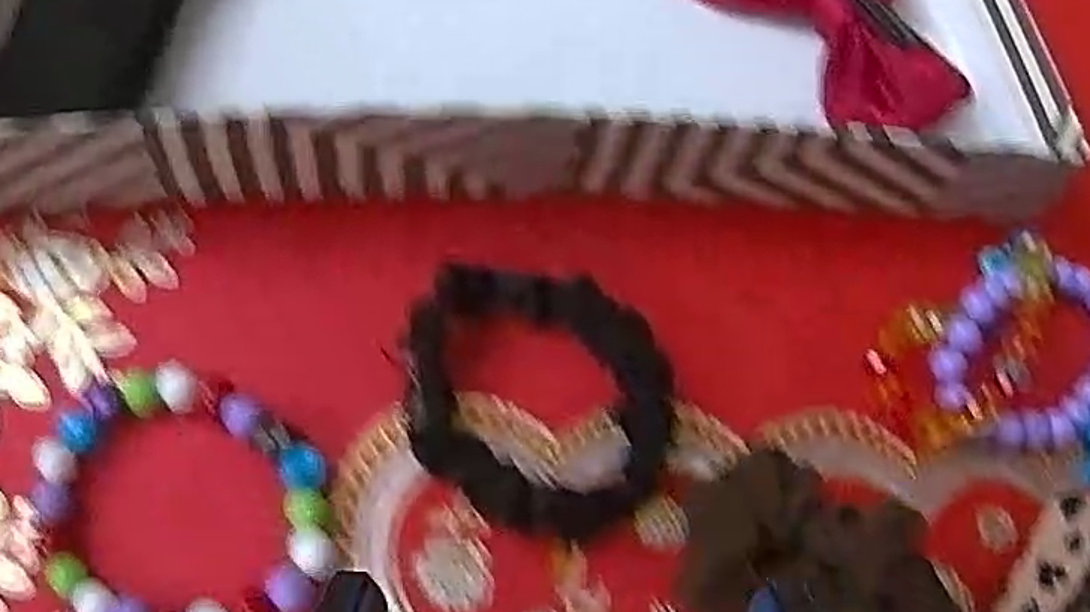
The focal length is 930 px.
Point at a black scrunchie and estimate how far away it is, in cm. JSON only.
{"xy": [530, 301], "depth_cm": 21.7}
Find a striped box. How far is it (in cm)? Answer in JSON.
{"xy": [424, 160], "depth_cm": 21.5}
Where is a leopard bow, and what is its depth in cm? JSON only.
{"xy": [1053, 602], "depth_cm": 19.5}
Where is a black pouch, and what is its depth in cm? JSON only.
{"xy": [96, 2], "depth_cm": 21.1}
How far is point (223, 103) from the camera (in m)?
0.238
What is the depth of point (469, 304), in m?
0.217
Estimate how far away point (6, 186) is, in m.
0.200
